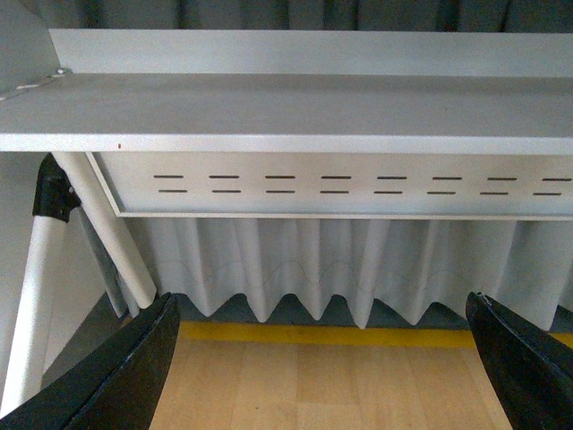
What is the distance between the camera and point [244, 249]? A rough figure will do. 71 centimetres
Range to point [411, 300]? A rough figure will do. 78 centimetres
Find the distance between point [395, 202] and the camera. A rough figure will do. 58 centimetres
Point [236, 61] — depth? A rough figure will do. 52 centimetres
Need the closer of point [419, 325] and point [166, 124] to the camera. point [166, 124]
Looking at this photo, what's the depth of point [163, 28]? A rough figure will do. 51 centimetres
